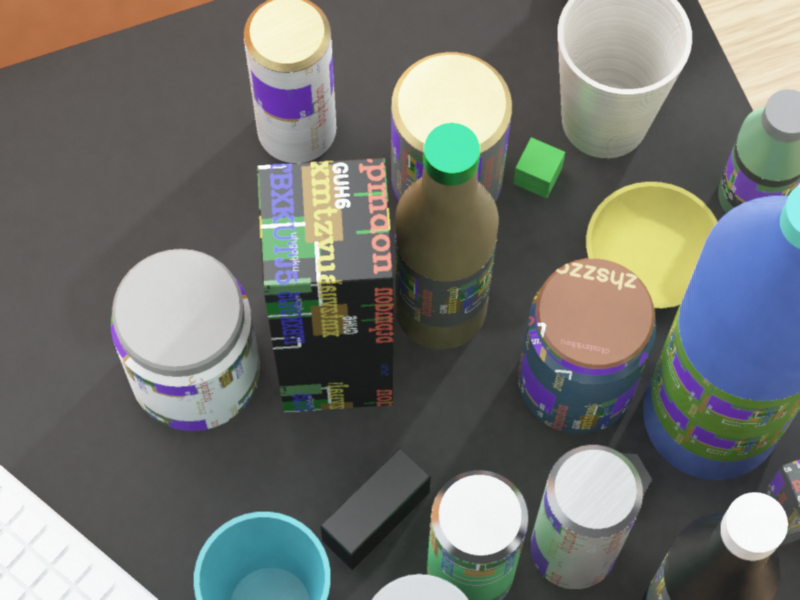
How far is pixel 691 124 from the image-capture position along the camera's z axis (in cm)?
125.2

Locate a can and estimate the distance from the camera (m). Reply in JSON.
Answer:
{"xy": [477, 534], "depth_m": 1.008}

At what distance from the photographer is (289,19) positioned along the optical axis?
3.699ft

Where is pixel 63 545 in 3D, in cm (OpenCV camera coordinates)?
(-20.5, 14.9, 112.4)

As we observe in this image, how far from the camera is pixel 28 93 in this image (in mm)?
1258

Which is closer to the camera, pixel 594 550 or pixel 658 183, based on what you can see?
pixel 594 550

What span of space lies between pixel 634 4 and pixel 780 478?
0.317 m

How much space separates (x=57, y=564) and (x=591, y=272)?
36.7 cm

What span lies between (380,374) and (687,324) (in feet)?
0.674

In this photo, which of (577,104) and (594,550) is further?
(577,104)

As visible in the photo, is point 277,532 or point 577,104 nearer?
point 277,532

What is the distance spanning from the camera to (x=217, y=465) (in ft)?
3.810

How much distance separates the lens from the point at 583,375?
1.075m

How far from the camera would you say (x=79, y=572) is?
1118mm

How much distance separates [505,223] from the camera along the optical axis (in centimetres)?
122.4

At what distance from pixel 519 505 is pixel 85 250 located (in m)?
0.368

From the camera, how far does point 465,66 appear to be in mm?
1143

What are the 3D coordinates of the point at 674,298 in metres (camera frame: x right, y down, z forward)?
(0.177, -0.001, 1.190)
